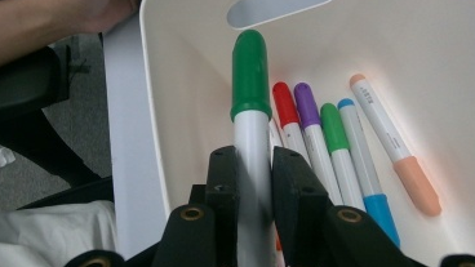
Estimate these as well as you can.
(1) What vertical direction in the picture is the blue-capped marker at <374, 199> from the white bin at <416, 40>, up or down?
Solution: down
(2) In the image, going from the orange cap at <422, 194> to the white bin at <416, 40>, is the direction up or down?
Solution: up
(3) Camera stays still; the blue-capped marker at <374, 199> moves. Right or left to be horizontally centred?
Solution: left
